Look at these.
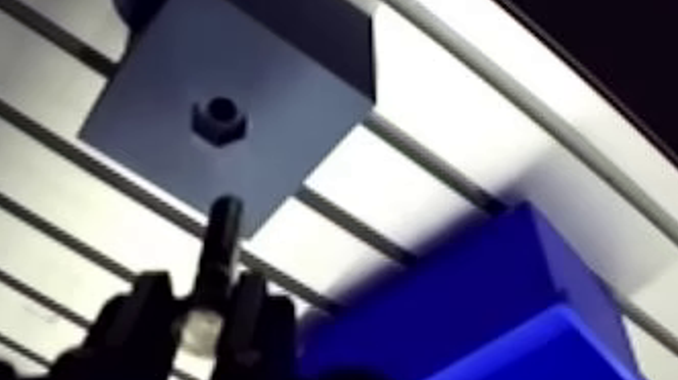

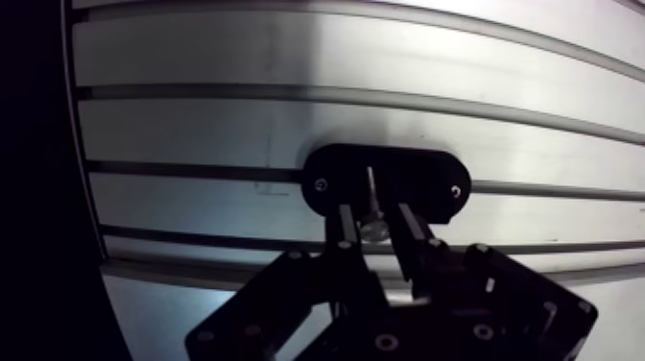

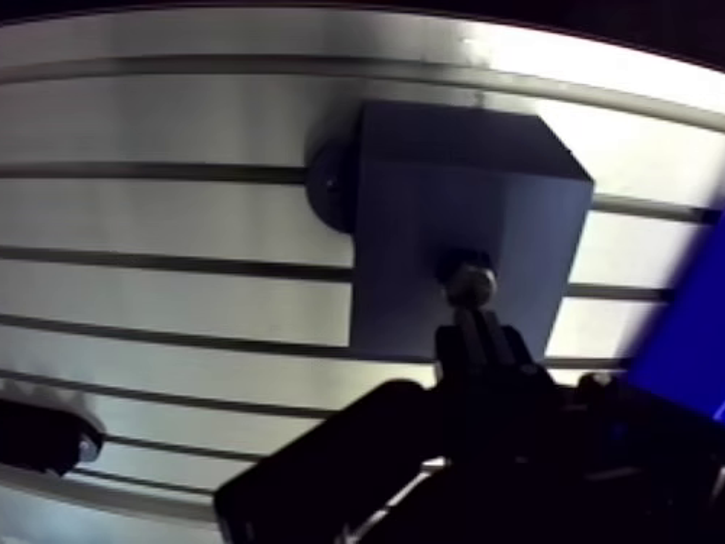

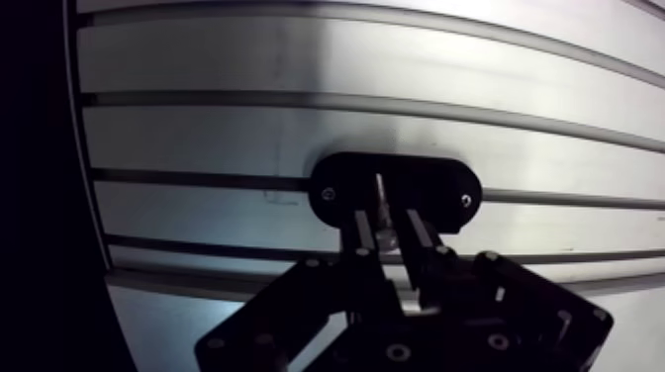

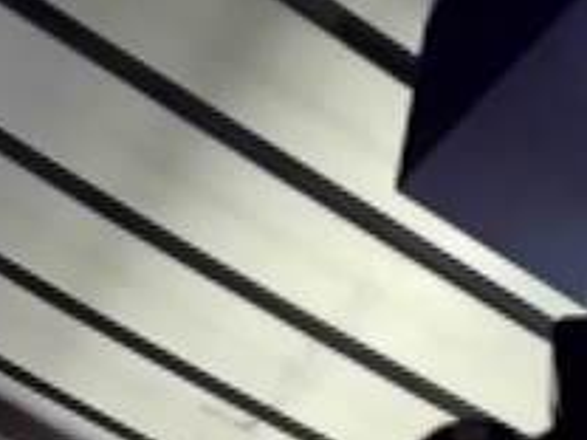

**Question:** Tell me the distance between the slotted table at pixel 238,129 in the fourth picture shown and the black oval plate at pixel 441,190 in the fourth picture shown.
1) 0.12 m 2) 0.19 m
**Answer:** 1

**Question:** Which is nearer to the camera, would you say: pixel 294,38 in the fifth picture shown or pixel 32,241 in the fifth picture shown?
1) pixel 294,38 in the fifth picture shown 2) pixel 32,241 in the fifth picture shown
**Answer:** 1

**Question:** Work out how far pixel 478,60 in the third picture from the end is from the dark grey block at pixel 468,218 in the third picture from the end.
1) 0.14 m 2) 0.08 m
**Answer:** 2

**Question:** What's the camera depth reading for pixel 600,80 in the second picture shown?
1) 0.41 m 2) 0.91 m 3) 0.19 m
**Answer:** 3

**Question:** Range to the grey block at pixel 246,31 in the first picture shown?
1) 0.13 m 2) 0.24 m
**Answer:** 2

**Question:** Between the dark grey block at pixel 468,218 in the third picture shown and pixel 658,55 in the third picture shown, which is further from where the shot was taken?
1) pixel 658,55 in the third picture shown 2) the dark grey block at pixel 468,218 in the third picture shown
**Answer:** 1

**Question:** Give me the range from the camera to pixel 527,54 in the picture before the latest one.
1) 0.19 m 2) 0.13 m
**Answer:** 1

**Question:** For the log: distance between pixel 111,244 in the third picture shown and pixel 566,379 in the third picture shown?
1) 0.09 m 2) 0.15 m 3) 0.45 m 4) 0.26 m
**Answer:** 4

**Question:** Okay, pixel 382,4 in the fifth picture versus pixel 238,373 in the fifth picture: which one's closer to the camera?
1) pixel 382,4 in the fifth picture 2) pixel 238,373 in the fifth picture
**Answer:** 1

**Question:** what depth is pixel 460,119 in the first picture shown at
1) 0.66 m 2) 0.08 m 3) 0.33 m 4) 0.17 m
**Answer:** 3

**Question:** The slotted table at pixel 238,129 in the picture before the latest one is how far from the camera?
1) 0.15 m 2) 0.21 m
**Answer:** 2

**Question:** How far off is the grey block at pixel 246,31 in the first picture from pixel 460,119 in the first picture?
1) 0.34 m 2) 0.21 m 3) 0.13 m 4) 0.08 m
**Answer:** 3

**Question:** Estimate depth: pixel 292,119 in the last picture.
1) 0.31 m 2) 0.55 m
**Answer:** 1

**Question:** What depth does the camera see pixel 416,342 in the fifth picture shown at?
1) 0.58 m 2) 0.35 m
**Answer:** 2

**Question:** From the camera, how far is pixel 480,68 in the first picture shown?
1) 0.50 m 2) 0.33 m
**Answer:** 2

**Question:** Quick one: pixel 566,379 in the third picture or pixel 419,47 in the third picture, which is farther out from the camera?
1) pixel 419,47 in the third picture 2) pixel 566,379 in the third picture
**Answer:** 2

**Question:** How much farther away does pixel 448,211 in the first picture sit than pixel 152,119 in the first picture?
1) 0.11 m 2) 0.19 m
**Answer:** 1

